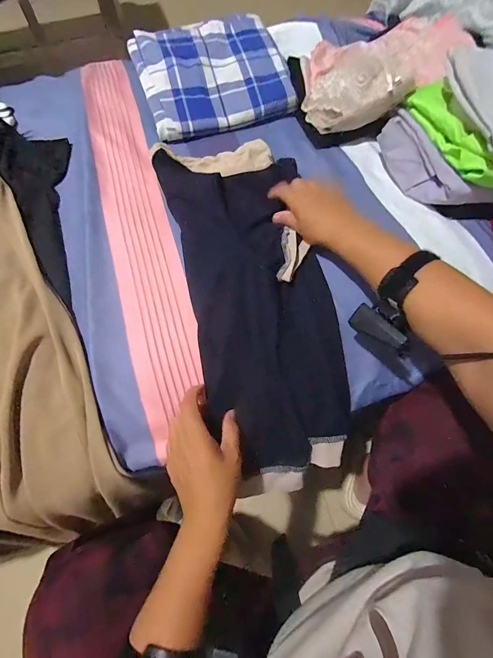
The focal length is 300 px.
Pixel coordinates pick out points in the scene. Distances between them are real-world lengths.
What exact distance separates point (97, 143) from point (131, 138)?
61 millimetres

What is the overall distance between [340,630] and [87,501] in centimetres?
31.4

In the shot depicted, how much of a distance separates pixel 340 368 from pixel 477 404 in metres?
0.165

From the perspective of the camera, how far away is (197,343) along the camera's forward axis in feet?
1.350

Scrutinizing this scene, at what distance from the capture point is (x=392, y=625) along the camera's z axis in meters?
0.205

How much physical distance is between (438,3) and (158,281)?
0.896 m

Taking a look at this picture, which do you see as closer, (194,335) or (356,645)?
(356,645)

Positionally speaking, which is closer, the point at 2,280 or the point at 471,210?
the point at 2,280

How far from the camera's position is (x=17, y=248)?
1.506 ft

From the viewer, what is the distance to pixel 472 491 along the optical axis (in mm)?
371

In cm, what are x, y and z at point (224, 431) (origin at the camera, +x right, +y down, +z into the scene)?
(-2.7, 12.6, 37.8)

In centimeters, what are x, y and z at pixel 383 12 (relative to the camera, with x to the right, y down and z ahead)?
(37.1, -85.5, 82.6)

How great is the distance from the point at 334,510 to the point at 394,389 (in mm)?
473

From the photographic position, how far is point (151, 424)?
1.295ft

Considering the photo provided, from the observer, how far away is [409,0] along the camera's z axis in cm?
75.2

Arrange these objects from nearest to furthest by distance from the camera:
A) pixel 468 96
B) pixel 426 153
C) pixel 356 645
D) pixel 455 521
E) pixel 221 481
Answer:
1. pixel 356 645
2. pixel 221 481
3. pixel 455 521
4. pixel 468 96
5. pixel 426 153

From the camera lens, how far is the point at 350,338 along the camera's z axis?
429 millimetres

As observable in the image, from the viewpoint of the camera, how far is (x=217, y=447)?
0.348 metres

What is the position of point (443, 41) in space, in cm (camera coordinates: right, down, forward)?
(37.4, -54.6, 58.0)

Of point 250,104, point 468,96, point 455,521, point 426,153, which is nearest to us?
point 455,521

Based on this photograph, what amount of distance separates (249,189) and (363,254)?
219mm

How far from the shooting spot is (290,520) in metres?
0.746

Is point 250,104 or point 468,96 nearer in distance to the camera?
point 468,96
